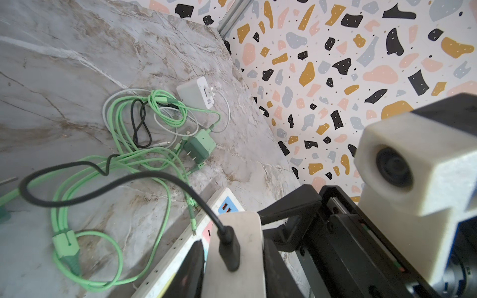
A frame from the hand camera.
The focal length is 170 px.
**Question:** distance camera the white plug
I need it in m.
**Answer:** 0.089

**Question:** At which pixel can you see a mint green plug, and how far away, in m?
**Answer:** 202,145, 0.290 m

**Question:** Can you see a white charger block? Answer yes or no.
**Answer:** yes

